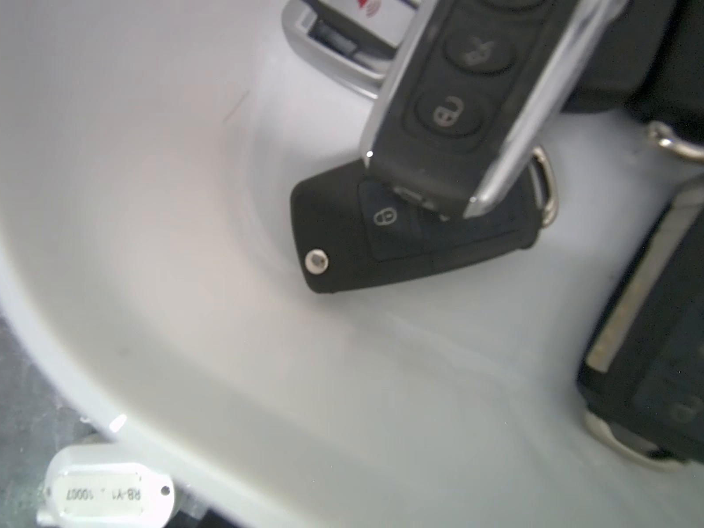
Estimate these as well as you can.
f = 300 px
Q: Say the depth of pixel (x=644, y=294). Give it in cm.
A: approx. 7.7 cm
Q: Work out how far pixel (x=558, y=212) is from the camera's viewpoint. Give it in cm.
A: approx. 8.9 cm
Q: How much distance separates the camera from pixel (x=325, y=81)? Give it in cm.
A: approx. 9.1 cm
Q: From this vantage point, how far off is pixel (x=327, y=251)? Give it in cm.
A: approx. 8.0 cm
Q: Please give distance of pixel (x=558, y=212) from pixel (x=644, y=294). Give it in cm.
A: approx. 2.6 cm
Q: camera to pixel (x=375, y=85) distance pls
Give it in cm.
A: approx. 8.2 cm
